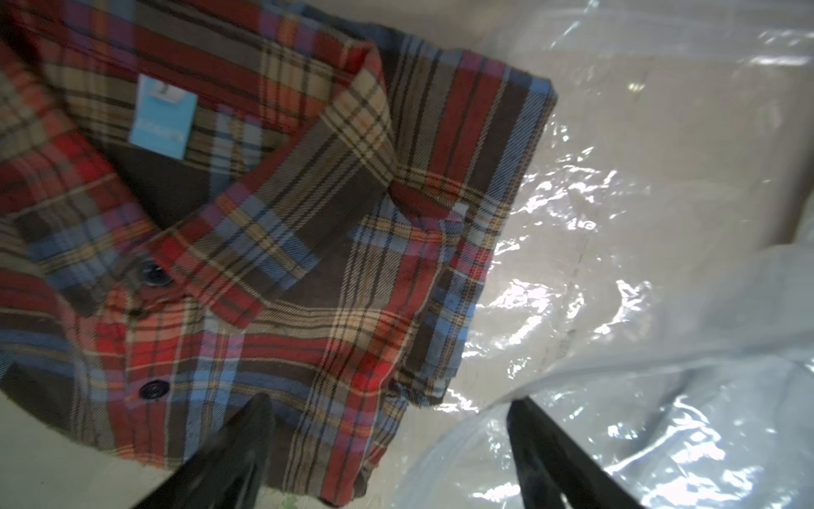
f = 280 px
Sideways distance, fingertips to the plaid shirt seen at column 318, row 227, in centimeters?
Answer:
left 3.5 cm
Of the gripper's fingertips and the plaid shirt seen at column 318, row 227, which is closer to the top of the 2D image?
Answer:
the plaid shirt seen at column 318, row 227
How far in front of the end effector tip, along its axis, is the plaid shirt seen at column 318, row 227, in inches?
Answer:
~2.0 in
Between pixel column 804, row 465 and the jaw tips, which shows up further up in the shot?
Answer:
the jaw tips
